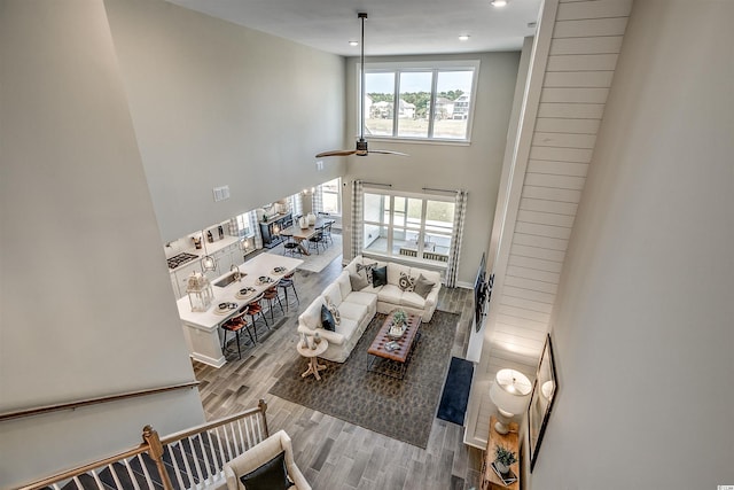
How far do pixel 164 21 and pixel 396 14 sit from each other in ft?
8.44

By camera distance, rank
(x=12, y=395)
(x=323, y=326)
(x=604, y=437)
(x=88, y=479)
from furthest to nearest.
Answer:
(x=323, y=326), (x=88, y=479), (x=12, y=395), (x=604, y=437)

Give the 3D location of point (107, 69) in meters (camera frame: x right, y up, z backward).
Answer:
(-1.81, 1.22, -2.39)

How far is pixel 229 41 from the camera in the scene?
4.59m

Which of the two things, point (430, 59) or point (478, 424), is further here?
point (430, 59)

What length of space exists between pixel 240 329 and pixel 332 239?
18.7 feet

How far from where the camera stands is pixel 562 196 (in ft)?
9.72

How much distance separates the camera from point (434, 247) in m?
8.65

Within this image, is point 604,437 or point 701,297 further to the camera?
point 604,437

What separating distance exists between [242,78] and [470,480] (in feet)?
19.8

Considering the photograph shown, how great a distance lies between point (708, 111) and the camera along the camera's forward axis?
1.19 metres

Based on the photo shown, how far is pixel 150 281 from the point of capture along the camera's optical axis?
3.02 metres

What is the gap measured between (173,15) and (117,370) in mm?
3718

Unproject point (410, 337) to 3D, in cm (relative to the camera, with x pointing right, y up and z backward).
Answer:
(73, -159, -586)

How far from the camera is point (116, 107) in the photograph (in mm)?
2496

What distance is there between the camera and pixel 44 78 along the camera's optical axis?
6.75 feet

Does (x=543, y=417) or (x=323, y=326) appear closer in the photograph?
(x=543, y=417)

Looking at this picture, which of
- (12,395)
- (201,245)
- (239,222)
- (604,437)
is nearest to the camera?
(604,437)

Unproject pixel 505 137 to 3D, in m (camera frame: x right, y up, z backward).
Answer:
(2.84, 2.21, -7.04)

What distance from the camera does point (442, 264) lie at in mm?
8594

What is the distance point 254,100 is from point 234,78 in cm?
45

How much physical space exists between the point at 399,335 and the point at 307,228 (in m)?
5.67

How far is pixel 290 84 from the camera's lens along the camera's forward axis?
235 inches
